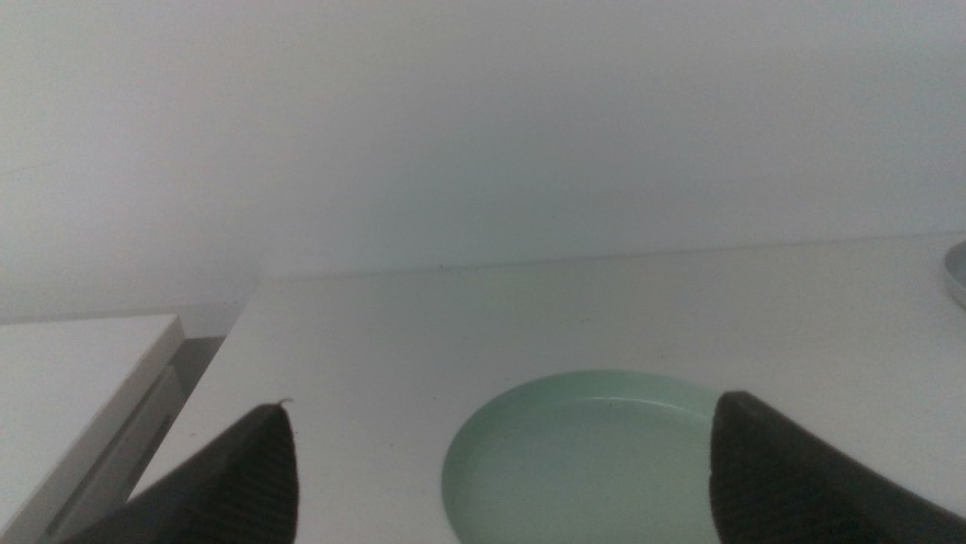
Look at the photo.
Sideways move to line up with the green bowl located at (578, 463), please. (in centimeters) Answer: That's 5.2 cm to the right.
How far must you still advance to be level with the green bowl in centimeters? Answer: About 22.9 cm along the axis.
Report the green bowl's offset above or below the gripper's aim line in the gripper's frame. (in centimeters) Answer: It's 17.2 cm down.
